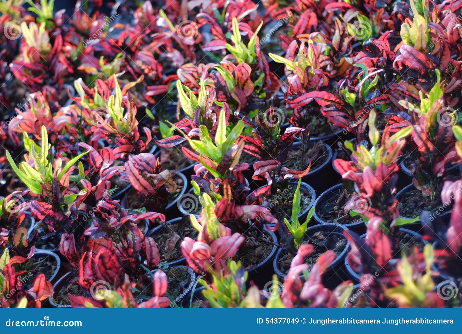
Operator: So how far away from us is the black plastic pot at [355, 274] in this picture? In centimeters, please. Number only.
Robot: 97.0
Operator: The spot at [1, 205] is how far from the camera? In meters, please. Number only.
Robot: 1.173
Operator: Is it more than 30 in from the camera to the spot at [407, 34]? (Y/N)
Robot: Y
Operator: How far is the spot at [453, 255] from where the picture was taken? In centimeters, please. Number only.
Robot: 88.1
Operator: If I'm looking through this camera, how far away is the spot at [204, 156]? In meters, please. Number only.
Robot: 1.037
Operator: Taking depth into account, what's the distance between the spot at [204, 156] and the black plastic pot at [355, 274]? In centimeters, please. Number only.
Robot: 27.8
